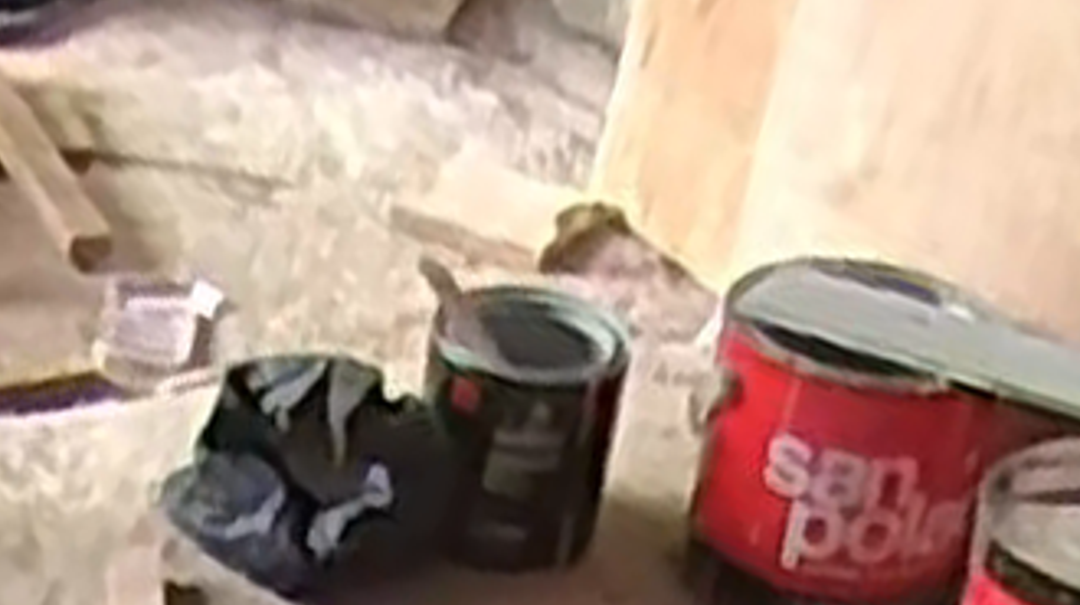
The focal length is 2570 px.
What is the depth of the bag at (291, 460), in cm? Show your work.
Edge pixels: (164, 482), (457, 482)
Real span ≈ 15.3 cm
Span in the image = 457 − 164 = 293 px
Distance = focal length × real span / span in the image = 2570 × 15.3 / 293 = 134.2 cm
